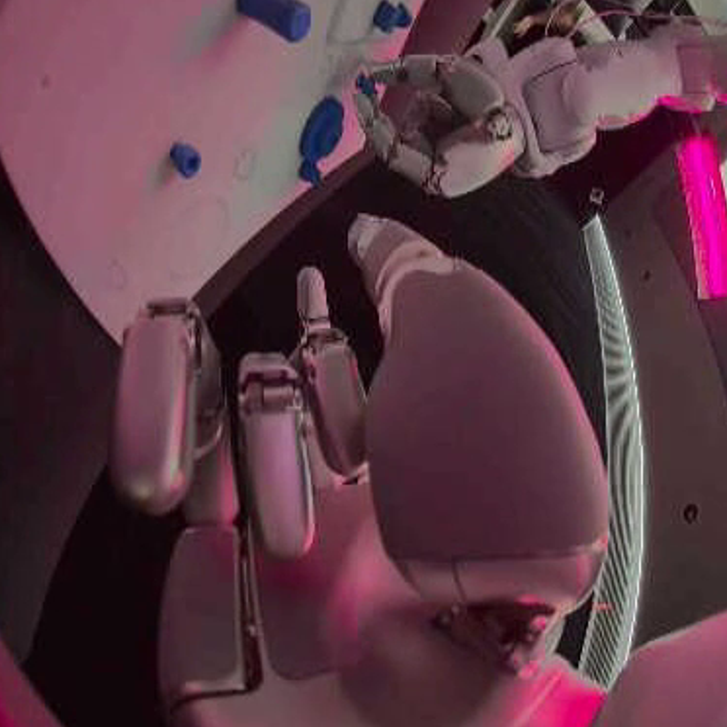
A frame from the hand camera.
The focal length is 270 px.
Query: So which is further, point (206,172) or point (243,225)?
Result: Point (243,225)
Query: How far does point (241,92) lie from the point of view of this shot (inches)?
Result: About 5 in
Query: How much is the distance from point (157,194) to point (243,225) (inches)?
Result: About 5 in
Query: How far from the camera would you say point (198,122) is (inches)?
Result: About 4 in
Query: What distance separates point (186,124) from the camera (inches)?
Result: About 4 in
Query: Depth reading at point (167,153) (inches)?
Result: About 4 in
Query: Point (157,194): more than 2 in from the lens or not?
Result: Yes
